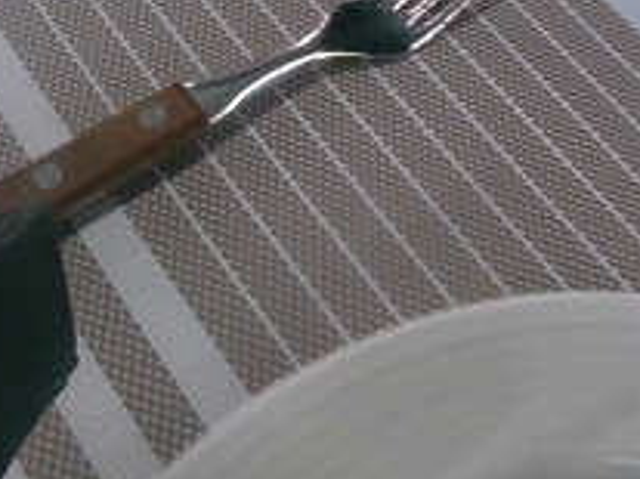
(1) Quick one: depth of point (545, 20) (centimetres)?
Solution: 19.8 cm
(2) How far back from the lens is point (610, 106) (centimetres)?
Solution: 18.5 cm
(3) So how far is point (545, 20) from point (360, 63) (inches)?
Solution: 2.3 in
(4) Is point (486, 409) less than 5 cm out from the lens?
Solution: no
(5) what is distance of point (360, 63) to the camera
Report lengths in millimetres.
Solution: 187 mm
